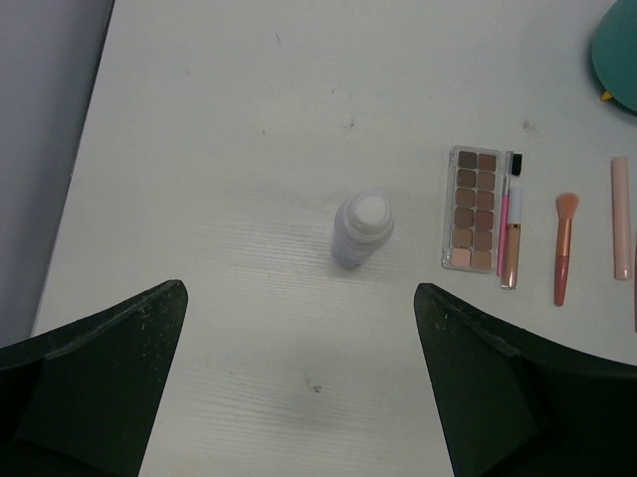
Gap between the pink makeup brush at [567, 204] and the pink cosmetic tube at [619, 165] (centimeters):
3.8 centimetres
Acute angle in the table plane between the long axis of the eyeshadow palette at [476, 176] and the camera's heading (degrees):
3 degrees
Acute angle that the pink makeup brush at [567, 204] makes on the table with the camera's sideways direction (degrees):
81 degrees
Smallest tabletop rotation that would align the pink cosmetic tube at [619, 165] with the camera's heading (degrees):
0 degrees
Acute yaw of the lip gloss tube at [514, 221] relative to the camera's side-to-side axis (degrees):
81 degrees
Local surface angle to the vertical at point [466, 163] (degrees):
88 degrees
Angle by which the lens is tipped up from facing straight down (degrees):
11 degrees
